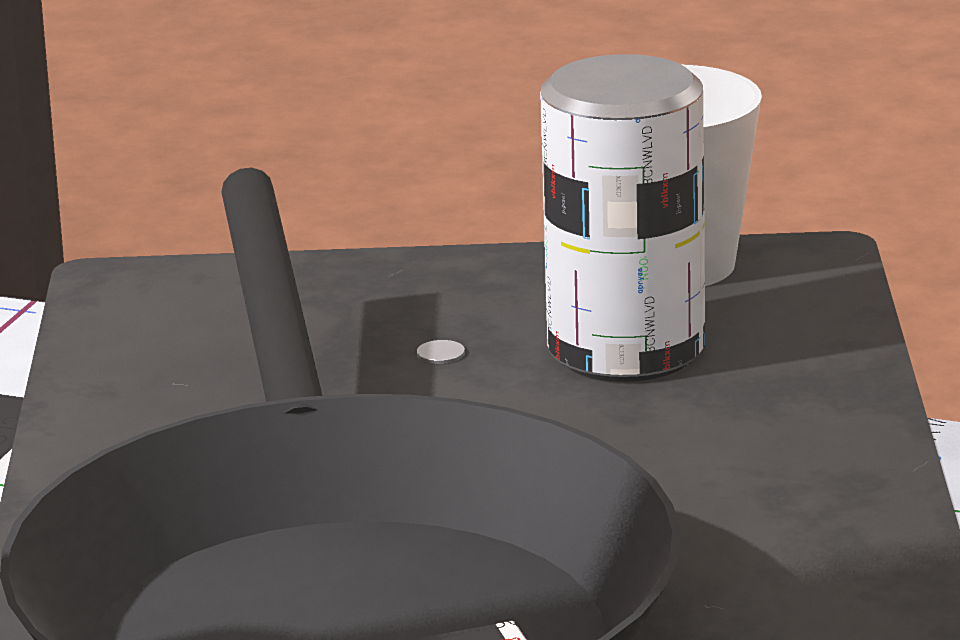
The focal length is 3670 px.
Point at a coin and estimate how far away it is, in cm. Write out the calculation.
Pixel: (440, 352)
Endpoints: (417, 352), (464, 352)
Size in the image = 464 - 417 = 47 px
Real size ~ 2.0 cm
Distance = focal length * real size / size in the image = 3670 * 2.0 / 47 = 156.2 cm
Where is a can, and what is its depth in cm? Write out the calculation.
Pixel: (624, 216)
Endpoints: (622, 54), (624, 380)
Size in the image = sqrt((624 - 622)**2 + (380 - 54)**2) = 326 px
Real size ~ 13.4 cm
Distance = focal length * real size / size in the image = 3670 * 13.4 / 326 = 150.9 cm
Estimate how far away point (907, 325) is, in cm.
349.1
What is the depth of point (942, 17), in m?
4.27
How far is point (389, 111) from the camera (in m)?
4.05
